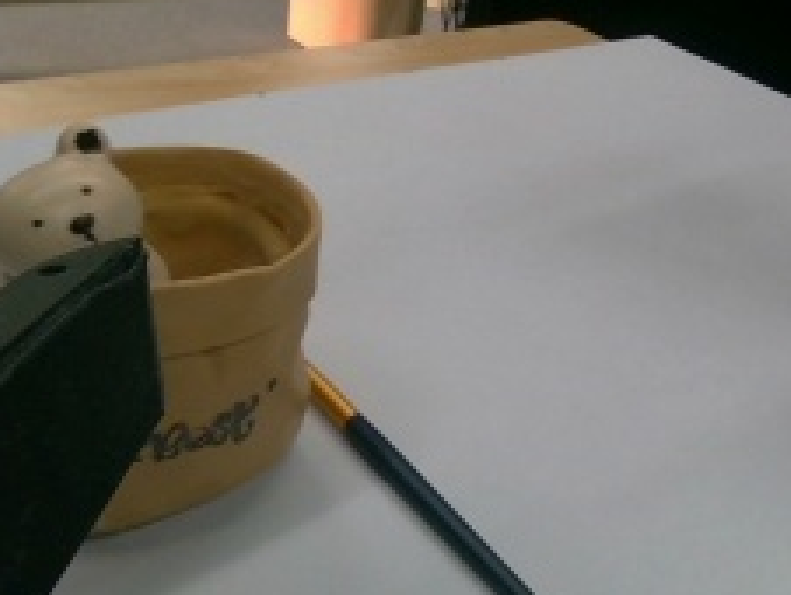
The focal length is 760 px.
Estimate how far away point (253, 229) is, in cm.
21.7
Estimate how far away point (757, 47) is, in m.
1.123
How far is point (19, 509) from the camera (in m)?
0.064
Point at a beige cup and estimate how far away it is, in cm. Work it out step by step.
Position in the image: (229, 208)
Edges: (202, 503), (219, 147)
Size in pixels = √((219 − 202)² + (503 − 147)²) = 356 px
True size ≈ 9.6 cm
Distance from the camera = focal length × true size / size in pixels = 760 × 9.6 / 356 = 20.5 cm
